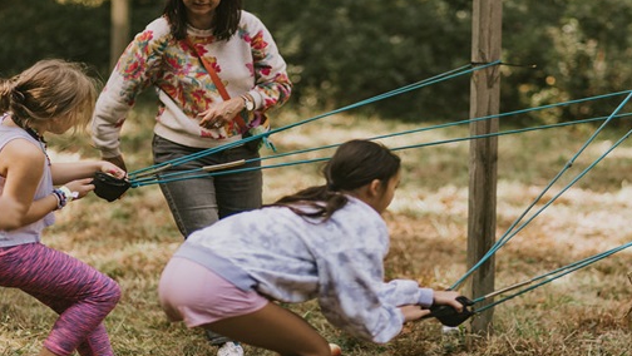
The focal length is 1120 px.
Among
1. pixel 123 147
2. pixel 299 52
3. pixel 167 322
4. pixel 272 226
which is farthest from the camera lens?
pixel 299 52

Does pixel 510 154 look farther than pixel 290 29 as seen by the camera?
No

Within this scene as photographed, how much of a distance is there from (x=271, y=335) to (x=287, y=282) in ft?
0.57

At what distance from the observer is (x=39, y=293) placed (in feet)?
12.3

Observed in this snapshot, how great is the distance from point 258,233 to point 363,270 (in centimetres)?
30

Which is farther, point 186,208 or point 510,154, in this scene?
point 510,154

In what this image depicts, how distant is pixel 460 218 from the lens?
25.0ft

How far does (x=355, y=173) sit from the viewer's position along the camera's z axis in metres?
3.07

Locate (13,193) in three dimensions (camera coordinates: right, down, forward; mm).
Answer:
(-917, 47, 3437)

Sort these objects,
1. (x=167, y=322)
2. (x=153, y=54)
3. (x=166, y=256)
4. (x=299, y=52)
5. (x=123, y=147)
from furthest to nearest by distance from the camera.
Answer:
(x=299, y=52) → (x=123, y=147) → (x=166, y=256) → (x=167, y=322) → (x=153, y=54)

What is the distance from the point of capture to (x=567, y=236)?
7.05 meters

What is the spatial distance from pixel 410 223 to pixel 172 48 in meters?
3.37

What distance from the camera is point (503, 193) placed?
8.56 meters

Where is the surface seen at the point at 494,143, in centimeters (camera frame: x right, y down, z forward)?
(74, -14, 463)

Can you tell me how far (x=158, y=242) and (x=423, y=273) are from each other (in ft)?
5.96

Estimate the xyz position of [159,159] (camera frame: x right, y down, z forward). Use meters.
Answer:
(-0.62, -0.07, 4.51)

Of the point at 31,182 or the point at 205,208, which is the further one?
the point at 205,208

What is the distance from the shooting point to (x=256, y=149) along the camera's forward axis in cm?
460

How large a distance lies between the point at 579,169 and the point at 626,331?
4805 millimetres

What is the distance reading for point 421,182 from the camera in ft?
29.4

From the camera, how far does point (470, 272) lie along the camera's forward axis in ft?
14.1

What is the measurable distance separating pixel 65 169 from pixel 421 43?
9.57 meters

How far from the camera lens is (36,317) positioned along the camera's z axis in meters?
5.22
